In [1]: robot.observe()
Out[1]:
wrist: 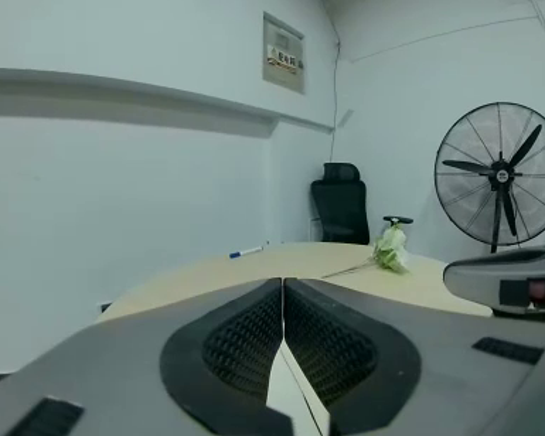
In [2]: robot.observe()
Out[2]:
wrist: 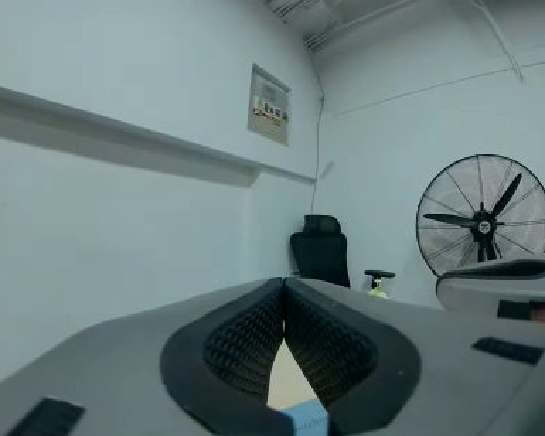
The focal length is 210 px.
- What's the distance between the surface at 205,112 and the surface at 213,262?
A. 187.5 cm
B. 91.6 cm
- B.
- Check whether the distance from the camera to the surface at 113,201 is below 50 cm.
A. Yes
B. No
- B.
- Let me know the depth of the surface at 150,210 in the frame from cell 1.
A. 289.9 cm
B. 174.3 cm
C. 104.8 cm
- C.
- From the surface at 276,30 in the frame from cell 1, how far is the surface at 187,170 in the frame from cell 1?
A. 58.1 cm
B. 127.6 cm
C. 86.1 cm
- B.
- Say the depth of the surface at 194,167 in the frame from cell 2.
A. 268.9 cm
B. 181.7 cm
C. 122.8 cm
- C.
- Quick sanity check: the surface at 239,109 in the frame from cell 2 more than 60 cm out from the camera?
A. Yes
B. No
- A.
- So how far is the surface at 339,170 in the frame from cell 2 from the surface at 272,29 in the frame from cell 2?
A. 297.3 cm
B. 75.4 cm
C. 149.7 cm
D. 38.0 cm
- C.
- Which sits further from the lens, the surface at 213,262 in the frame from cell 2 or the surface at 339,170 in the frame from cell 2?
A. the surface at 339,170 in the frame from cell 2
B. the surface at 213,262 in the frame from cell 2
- A.
